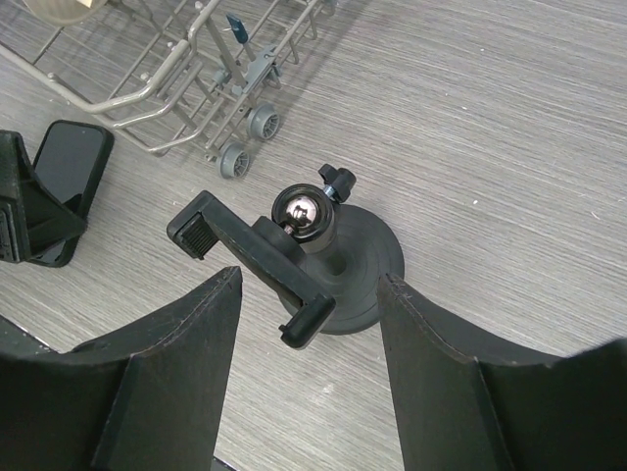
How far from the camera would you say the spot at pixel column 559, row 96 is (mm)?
343
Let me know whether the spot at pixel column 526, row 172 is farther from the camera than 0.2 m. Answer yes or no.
Yes
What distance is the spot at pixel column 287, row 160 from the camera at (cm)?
36.6
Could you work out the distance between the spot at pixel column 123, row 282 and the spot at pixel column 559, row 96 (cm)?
43.7
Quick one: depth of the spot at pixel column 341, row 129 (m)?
0.366
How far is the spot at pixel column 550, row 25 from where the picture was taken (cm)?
35.9
